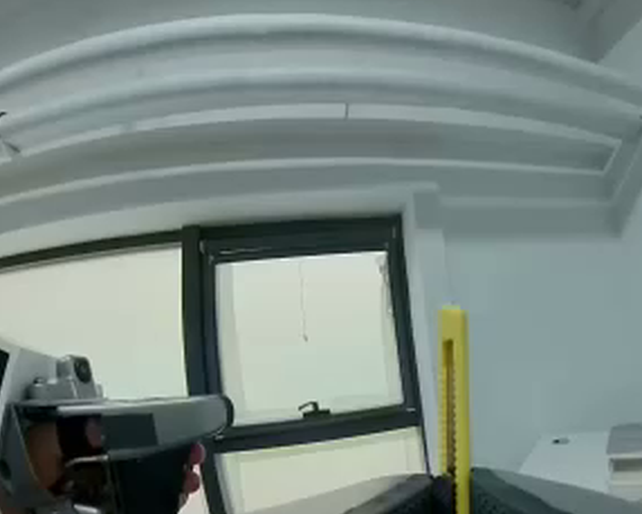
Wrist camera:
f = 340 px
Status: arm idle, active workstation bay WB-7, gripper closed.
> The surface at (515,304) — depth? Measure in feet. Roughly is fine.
approx. 4 ft
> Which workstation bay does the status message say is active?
The active workstation bay is WB-7.
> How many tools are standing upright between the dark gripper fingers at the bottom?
There is one tool between the gripper fingers.
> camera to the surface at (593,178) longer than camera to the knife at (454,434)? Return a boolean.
true
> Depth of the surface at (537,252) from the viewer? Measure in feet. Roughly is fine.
approx. 4 ft
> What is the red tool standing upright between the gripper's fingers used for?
The tool standing between the gripper's fingers is yellow, not red.
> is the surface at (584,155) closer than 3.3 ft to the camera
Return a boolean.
false
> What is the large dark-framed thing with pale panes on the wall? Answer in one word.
Window
